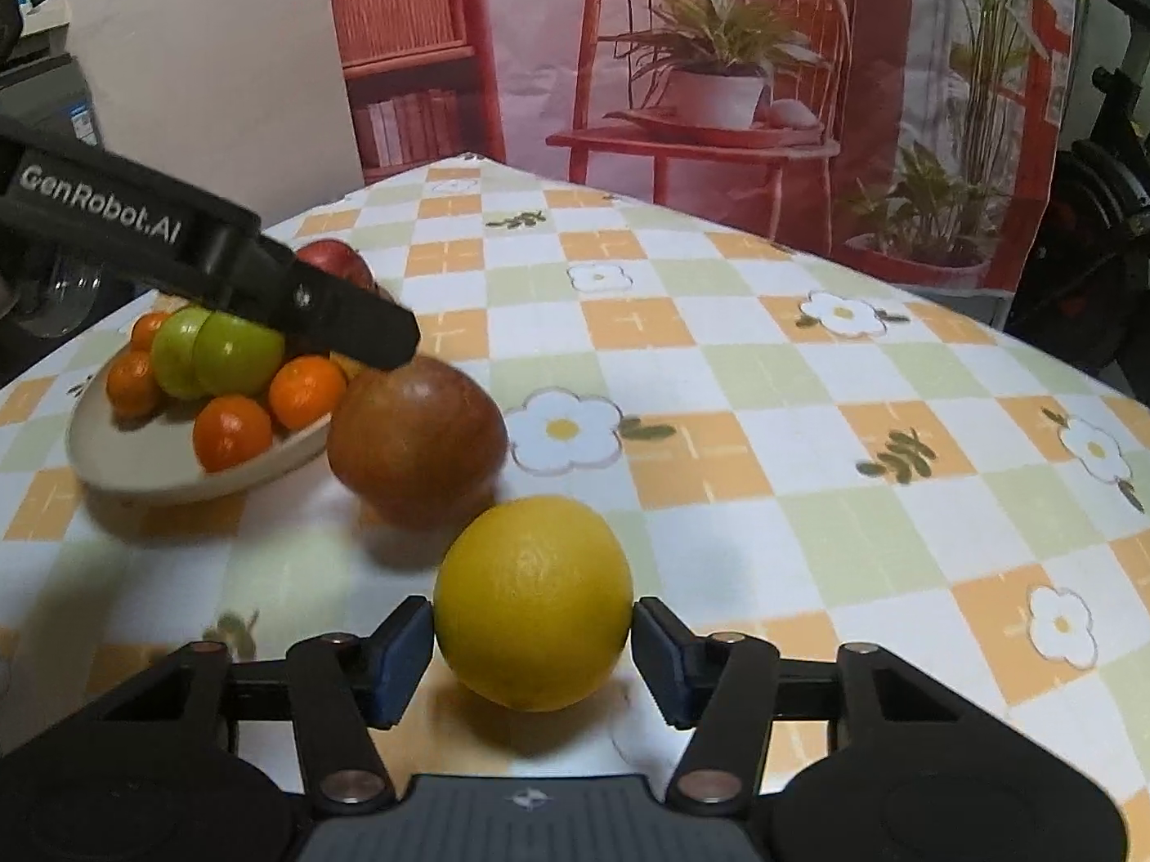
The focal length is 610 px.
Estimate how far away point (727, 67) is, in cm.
69.6
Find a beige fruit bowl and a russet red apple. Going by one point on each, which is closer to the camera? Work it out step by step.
Beige fruit bowl: pixel (149, 462), depth ≈ 26.3 cm
Russet red apple: pixel (414, 436), depth ≈ 19.3 cm
Comparison: 19.3 < 26.3
Closer to the camera: russet red apple
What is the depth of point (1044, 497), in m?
0.208
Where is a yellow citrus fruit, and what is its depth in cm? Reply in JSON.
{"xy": [534, 601], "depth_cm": 12.3}
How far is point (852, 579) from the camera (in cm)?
19.4
